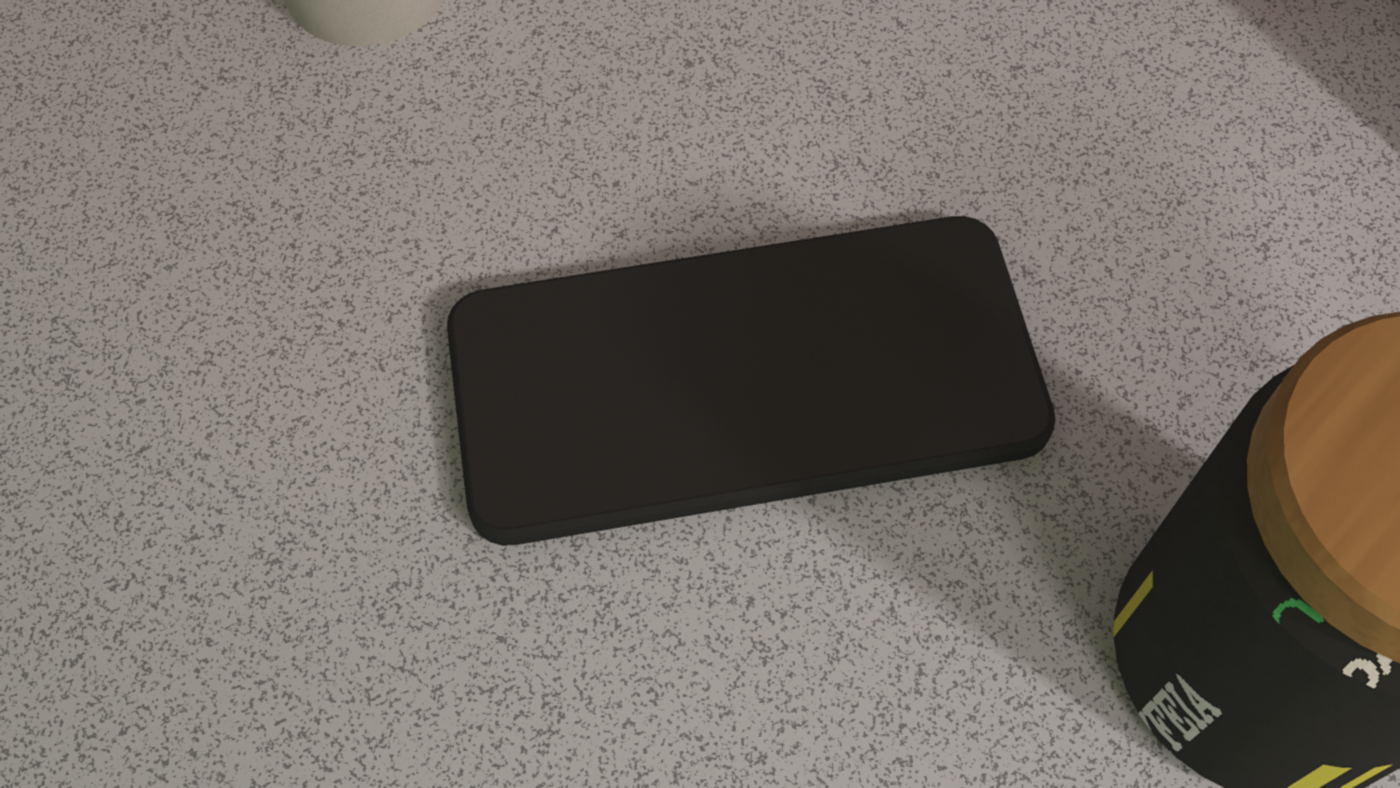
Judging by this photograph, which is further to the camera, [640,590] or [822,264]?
[822,264]

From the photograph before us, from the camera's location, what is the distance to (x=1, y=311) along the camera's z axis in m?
0.382

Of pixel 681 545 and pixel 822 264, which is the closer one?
pixel 681 545

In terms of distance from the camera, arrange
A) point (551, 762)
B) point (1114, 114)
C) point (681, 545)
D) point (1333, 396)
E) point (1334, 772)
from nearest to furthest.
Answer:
point (1333, 396)
point (1334, 772)
point (551, 762)
point (681, 545)
point (1114, 114)

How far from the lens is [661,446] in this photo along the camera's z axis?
352 mm

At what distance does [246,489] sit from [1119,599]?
8.41 inches

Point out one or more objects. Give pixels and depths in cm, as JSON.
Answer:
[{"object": "phone", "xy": [741, 379], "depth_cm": 36.1}]

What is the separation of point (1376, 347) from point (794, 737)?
150mm

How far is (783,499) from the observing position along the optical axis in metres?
0.352

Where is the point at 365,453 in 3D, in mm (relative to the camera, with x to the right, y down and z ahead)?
(-85, 15, 361)

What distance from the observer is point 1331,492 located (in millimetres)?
239

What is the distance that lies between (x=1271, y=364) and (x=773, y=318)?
0.130 meters

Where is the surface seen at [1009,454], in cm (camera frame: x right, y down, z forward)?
(7.6, 1.5, 35.2)

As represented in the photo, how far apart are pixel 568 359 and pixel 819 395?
0.211 ft

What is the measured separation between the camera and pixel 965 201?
39.5 centimetres

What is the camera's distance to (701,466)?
34.9cm

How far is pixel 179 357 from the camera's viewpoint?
0.375 metres

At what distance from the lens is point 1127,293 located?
381 millimetres
